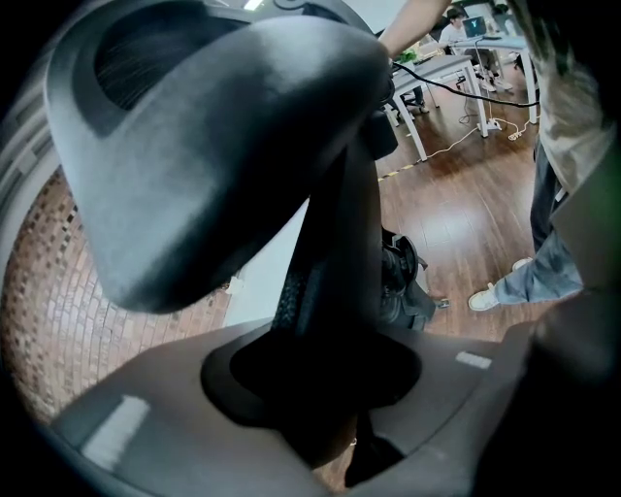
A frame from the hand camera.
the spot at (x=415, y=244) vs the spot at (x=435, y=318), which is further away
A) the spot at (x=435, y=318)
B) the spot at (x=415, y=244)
B)
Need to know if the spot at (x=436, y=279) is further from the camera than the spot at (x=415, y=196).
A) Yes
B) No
B)
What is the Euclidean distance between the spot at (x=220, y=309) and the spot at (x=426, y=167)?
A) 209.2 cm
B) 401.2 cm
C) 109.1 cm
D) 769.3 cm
A)
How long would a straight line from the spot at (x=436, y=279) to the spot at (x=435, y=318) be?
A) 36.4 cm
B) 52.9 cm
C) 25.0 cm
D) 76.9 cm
C)
